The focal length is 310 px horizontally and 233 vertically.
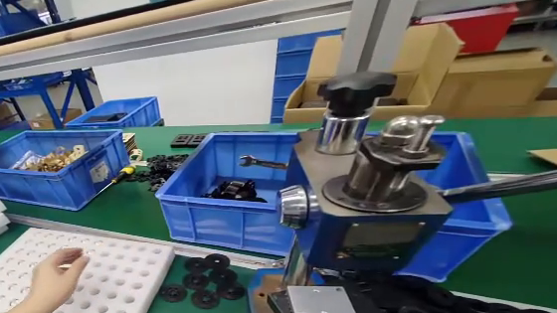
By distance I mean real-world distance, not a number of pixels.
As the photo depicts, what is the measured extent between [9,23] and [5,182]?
1624 millimetres

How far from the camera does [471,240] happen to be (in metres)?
0.50

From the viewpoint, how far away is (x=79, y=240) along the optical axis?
1.653ft

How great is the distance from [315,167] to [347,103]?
5.7 cm

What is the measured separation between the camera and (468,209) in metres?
0.54

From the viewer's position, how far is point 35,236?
496 millimetres

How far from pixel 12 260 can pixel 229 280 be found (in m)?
0.41

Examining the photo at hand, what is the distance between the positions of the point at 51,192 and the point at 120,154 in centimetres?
25.5

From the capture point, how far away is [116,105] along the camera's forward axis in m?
1.39

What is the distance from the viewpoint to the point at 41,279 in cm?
38.8

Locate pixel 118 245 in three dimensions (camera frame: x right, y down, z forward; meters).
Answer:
(-0.263, 0.200, 0.502)

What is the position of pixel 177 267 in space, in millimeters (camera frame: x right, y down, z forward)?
(-148, 246, 505)

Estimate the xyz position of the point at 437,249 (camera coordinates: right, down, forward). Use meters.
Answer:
(0.190, 0.161, 0.502)

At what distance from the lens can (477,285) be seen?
111.7 cm

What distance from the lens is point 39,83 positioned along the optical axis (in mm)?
1774

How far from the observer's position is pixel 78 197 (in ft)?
2.16
